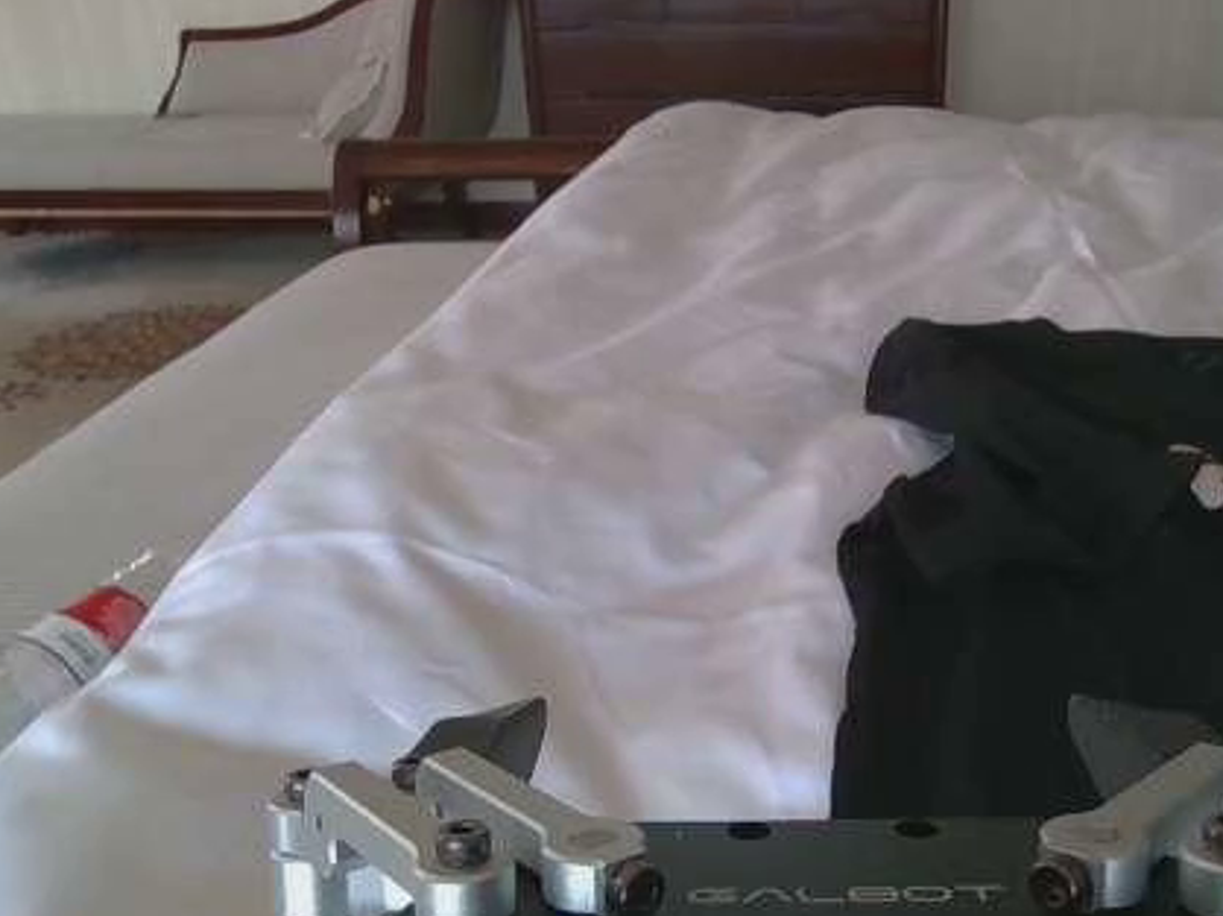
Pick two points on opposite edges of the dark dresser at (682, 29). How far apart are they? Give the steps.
Physical size ≈ 113.0 cm
Opposite edges: (524, 40), (945, 12)
Apparent size = √((945 - 524)² + (40 - 12)²) = 422 px
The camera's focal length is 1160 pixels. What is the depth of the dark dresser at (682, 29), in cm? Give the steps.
Distance = focal length × physical size / apparent size = 1160 × 113.0 / 422 = 310.6 cm
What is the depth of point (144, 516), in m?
0.933
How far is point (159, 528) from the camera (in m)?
0.912
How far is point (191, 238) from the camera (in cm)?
361.2
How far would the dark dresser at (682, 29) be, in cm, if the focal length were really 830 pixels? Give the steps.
Distance = focal length × physical size / apparent size = 830 × 113.0 / 422 = 222.3 cm
